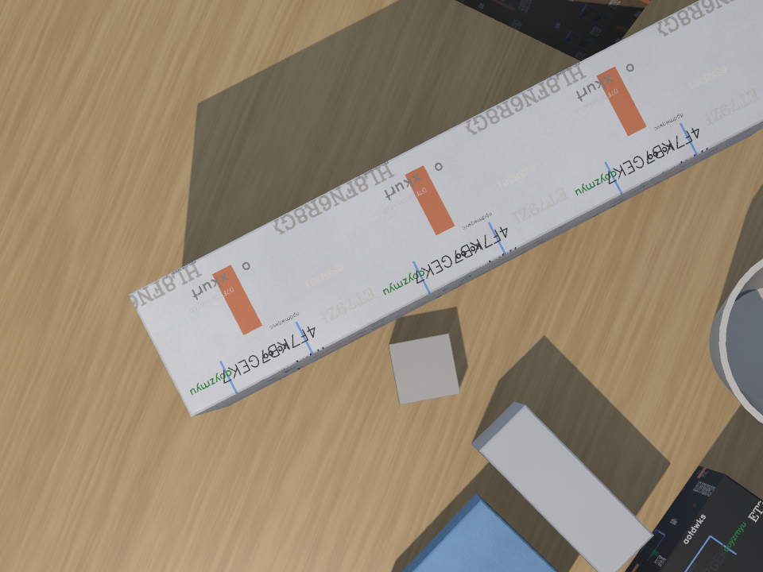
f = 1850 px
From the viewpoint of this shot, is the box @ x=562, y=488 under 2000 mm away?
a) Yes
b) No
a) Yes
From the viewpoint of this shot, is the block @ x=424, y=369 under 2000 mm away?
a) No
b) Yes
b) Yes
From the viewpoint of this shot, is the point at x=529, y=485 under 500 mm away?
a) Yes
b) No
b) No
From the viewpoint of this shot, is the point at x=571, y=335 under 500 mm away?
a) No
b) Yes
a) No
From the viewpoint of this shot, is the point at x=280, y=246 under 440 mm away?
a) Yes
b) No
b) No
